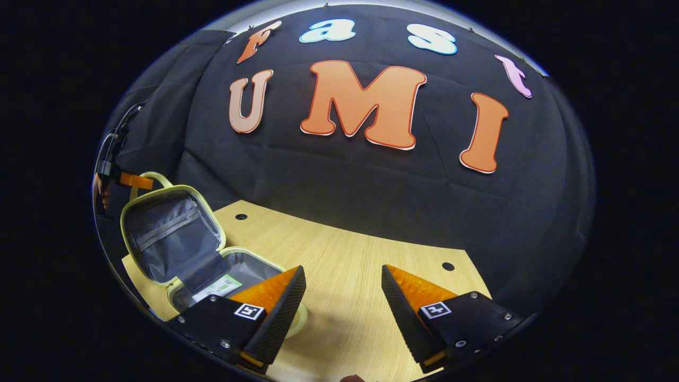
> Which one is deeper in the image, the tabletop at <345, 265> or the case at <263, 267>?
It would be the tabletop.
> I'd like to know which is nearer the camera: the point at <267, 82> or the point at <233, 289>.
It looks like the point at <233, 289> is nearer.
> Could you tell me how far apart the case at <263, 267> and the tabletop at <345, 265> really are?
They're about 9.3in apart.
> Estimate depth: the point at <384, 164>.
Roughly 19.6in from the viewpoint.
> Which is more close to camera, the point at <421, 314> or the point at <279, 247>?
the point at <421, 314>
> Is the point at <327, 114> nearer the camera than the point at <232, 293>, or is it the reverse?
The point at <232, 293> is nearer.
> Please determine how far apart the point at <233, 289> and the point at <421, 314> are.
I get 16.1in.
